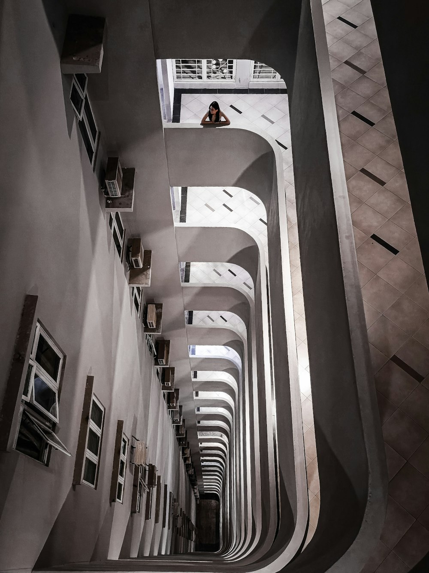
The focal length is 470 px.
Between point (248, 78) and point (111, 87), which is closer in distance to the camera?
point (111, 87)

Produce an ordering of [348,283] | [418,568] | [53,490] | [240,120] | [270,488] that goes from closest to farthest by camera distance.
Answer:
[418,568] < [348,283] < [53,490] < [270,488] < [240,120]

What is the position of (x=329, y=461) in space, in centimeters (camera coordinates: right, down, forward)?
(88, 134, 360)

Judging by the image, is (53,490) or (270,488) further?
(270,488)

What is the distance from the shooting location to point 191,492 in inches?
1326

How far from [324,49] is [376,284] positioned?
6.48ft

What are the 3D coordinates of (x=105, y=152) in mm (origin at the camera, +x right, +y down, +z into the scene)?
(-1496, -1844, 6480)

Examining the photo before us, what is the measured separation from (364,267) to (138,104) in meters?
3.48

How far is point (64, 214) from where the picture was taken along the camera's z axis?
4676 millimetres

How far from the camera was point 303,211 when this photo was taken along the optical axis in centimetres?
460

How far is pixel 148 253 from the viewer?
8.93 metres

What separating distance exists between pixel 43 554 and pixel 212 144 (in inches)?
227

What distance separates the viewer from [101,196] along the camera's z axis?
6.26 metres

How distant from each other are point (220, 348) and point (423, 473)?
43.7ft

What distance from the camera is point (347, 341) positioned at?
3.06 meters

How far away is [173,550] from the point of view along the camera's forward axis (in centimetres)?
1981

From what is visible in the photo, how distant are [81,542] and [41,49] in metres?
5.43

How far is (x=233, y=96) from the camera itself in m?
12.1

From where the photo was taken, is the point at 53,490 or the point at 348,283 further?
the point at 53,490

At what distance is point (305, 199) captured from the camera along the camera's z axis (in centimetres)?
452

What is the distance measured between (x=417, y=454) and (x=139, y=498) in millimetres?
7967

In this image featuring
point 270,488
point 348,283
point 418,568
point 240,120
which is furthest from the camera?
point 240,120

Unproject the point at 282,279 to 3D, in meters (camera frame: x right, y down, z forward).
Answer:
(0.84, -0.08, 5.83)
